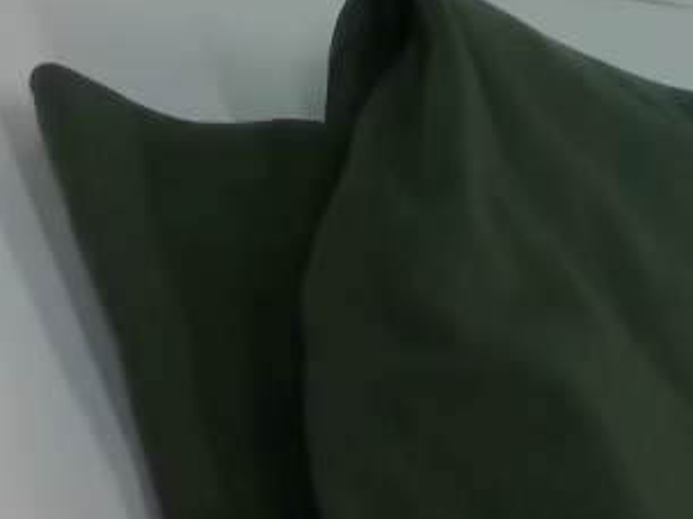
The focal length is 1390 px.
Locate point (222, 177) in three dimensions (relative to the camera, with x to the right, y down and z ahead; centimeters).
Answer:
(-2.7, -1.8, 31.0)

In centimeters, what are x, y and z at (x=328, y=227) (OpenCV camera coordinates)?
(-0.4, -0.7, 30.2)

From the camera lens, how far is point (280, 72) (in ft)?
1.154

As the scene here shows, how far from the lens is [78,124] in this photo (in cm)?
30.2

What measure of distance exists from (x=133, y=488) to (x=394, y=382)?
59 millimetres

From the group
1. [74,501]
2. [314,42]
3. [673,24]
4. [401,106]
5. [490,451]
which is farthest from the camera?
[673,24]

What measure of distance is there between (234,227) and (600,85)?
0.425ft

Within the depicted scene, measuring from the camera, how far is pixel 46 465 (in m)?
0.243

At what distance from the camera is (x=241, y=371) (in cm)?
27.3

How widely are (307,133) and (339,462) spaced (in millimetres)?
97

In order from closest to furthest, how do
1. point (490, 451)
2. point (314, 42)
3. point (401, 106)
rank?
point (490, 451) < point (401, 106) < point (314, 42)

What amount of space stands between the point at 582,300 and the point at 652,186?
5.8 cm

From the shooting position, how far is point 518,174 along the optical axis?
348 mm

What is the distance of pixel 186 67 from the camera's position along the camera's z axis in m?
0.338

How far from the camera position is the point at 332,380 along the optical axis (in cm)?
27.7

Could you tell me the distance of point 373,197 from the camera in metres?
0.305

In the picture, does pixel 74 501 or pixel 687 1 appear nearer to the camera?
pixel 74 501

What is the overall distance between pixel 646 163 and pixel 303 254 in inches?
4.46

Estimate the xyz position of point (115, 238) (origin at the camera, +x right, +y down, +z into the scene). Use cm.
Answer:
(-4.7, -0.4, 28.4)

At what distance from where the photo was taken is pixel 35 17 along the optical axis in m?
0.328

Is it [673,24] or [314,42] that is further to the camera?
[673,24]

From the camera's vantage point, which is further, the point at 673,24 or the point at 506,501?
the point at 673,24
